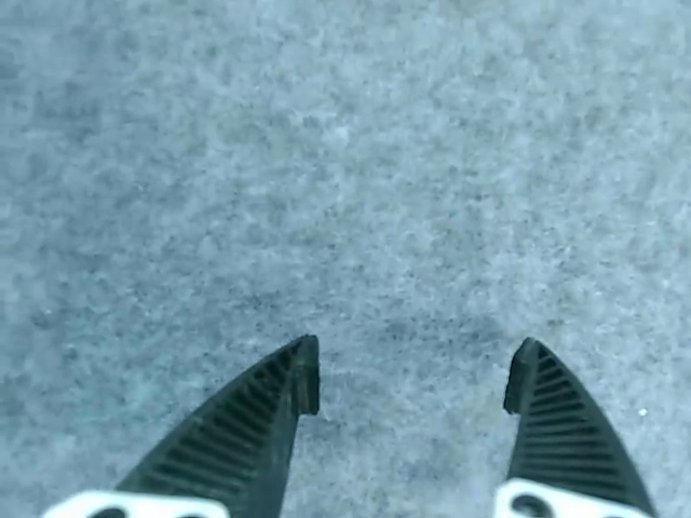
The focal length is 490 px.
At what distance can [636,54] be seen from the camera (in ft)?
0.445

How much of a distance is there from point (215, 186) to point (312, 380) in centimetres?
5.6

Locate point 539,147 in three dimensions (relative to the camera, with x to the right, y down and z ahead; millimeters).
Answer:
(49, -30, 132)

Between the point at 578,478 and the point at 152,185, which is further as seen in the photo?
the point at 152,185

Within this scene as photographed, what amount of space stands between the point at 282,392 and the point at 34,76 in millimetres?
103

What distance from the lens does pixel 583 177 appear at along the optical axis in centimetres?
13.3

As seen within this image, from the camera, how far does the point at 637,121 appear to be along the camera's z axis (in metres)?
0.135

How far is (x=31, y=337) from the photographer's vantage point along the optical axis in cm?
12.3

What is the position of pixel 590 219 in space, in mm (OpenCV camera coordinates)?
(63, -11, 133)

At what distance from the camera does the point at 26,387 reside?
0.401 ft

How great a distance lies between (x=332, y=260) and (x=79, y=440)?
0.256 ft

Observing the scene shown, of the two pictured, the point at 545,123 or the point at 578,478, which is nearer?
the point at 578,478

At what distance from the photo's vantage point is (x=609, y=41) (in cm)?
13.5

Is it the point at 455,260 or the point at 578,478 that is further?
the point at 455,260

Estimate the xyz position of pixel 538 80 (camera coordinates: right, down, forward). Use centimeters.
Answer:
(4.9, -4.9, 13.3)

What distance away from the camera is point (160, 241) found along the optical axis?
0.125m

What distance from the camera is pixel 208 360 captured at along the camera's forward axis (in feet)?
0.411

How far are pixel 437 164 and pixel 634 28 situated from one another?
6.9 centimetres

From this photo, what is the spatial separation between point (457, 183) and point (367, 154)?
0.025 metres

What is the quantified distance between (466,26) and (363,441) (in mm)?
114

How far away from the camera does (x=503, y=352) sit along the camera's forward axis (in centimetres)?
13.0
